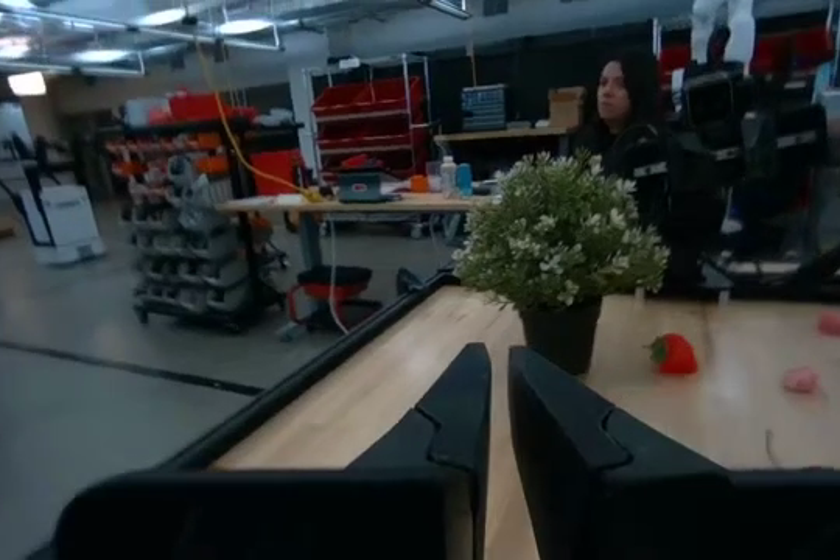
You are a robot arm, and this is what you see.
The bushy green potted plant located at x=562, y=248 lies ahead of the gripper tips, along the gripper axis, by thirty-six centimetres.
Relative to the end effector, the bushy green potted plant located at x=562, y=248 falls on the right.
